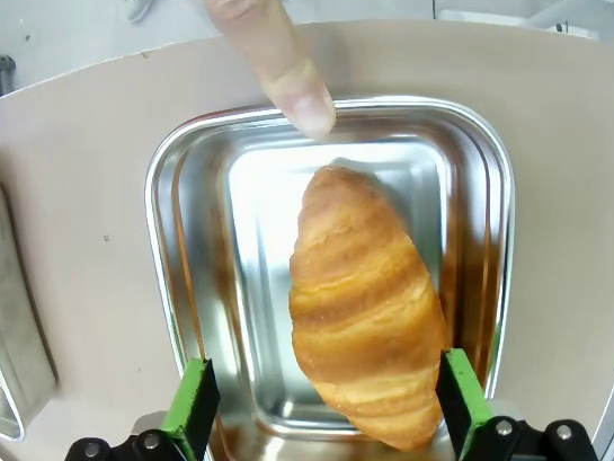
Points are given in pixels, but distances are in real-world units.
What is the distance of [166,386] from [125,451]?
0.146 meters

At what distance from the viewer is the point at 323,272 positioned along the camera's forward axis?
14.1 cm

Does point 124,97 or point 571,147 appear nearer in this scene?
point 571,147

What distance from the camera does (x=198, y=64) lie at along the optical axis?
0.175m

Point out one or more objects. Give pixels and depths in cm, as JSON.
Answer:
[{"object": "bread", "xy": [365, 304], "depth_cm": 13.8}, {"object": "container", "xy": [187, 313], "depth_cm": 15.8}]

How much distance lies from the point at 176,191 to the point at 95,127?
0.088 m

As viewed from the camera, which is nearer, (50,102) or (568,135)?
(568,135)

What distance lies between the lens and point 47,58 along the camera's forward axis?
3.499 ft

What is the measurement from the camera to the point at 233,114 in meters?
0.126

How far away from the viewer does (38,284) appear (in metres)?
0.224

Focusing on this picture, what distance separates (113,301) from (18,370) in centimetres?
8.5

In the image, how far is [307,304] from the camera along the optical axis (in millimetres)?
144

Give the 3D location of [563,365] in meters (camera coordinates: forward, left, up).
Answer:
(0.187, -0.144, -0.074)

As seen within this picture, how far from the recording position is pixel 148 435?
0.303 feet

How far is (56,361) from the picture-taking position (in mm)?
239

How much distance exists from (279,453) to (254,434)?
0.059 feet

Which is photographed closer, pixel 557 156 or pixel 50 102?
pixel 557 156

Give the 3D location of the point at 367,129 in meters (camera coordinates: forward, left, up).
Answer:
(0.165, -0.025, 0.042)
